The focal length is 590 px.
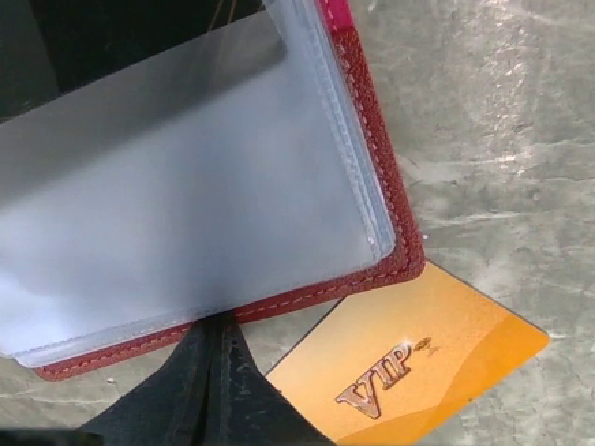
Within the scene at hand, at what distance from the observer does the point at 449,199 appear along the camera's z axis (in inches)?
5.22

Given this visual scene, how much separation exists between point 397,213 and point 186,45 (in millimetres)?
59

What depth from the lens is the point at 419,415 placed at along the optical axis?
0.172 meters

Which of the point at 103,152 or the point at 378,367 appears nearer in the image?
the point at 103,152

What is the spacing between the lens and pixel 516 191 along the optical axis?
133mm

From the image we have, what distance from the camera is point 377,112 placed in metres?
0.119

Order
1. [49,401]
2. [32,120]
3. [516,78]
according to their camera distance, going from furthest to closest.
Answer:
[49,401]
[516,78]
[32,120]

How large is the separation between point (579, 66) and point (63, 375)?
0.471 ft

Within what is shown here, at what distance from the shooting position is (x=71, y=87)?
0.096 metres

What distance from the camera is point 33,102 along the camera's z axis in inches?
3.79

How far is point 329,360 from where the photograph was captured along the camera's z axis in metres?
0.158

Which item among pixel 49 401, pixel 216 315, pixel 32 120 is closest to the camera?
pixel 32 120

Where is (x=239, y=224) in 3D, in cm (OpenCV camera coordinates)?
(-1.2, 0.0, 11.8)

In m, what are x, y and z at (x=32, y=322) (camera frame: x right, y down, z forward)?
(-0.061, 0.023, 0.129)

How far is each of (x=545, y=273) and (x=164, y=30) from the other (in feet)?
0.344

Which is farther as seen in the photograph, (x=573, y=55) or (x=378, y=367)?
(x=378, y=367)

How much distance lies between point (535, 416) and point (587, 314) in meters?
0.040

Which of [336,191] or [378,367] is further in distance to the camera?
[378,367]

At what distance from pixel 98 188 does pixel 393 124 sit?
6.0cm

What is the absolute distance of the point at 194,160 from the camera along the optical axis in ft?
0.360

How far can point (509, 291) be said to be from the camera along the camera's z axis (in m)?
0.148

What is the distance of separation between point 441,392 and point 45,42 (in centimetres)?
13.4

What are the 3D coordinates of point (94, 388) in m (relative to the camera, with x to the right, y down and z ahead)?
(-0.058, 0.047, 0.160)
